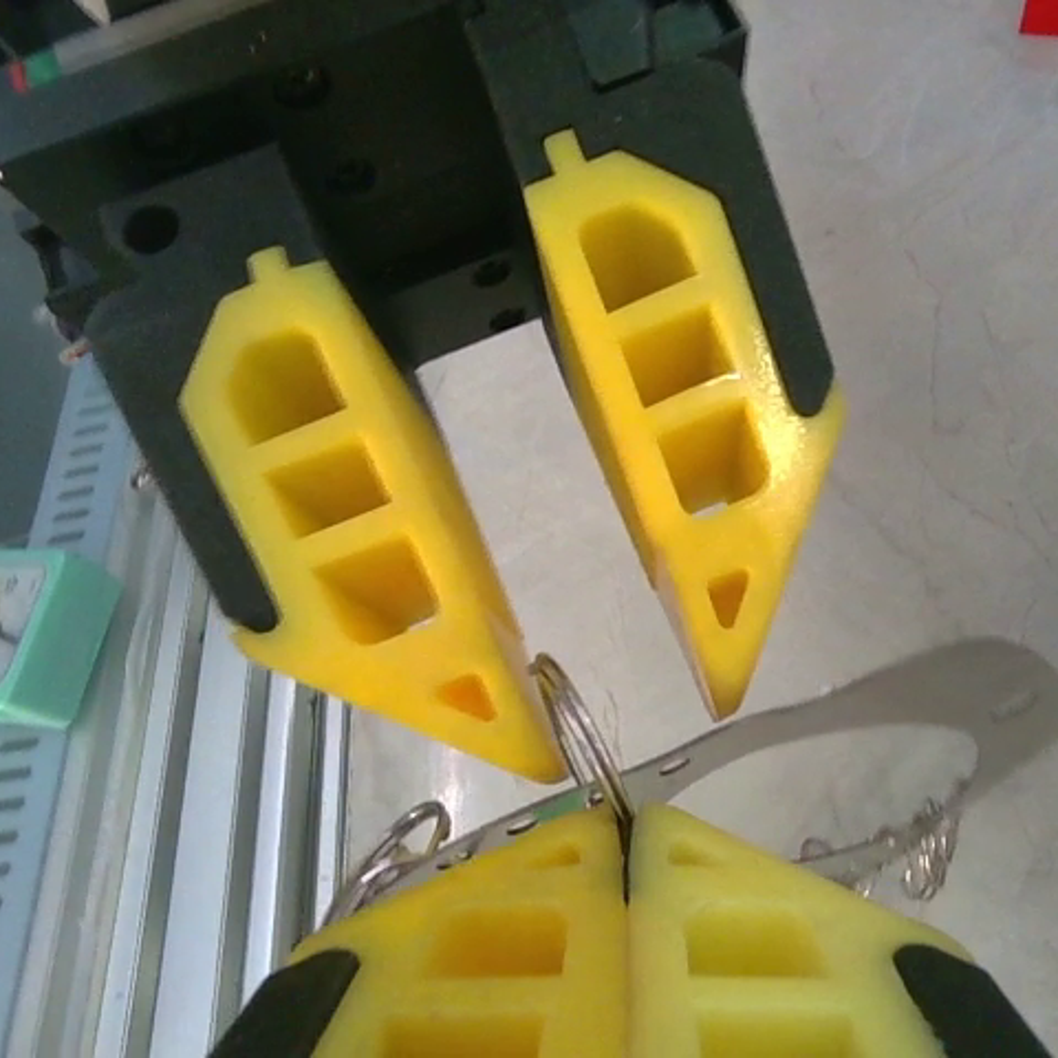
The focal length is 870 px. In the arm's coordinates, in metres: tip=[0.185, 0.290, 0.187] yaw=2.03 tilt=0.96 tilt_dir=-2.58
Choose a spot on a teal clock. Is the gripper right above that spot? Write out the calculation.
Teal clock: at (12, 622)
Going straight down, the gripper lands at: (713, 941)
Gap right in the image ≈ -0.245 m
Gap up in the image ≈ 0.105 m
Image right, in the arm's axes = (cos(yaw), sin(yaw)) = (cos(2.03), sin(2.03)) = (-0.443, 0.896)
Image up, in the arm's axes = (-sin(yaw), cos(yaw)) = (-0.896, -0.443)
Move = gap right × image right + gap up × image up = -0.245 × (-0.443, 0.896) + 0.105 × (-0.896, -0.443) = (0.014, -0.266) m
New position = tip + move = (0.185, 0.290) + (0.014, -0.266) = (0.199, 0.024) m
Distance to move = √(0.014² + (-0.266)²) = 0.266 m
Lined up (within 0.02 m)? 0.266 ≥ 0.02, so no
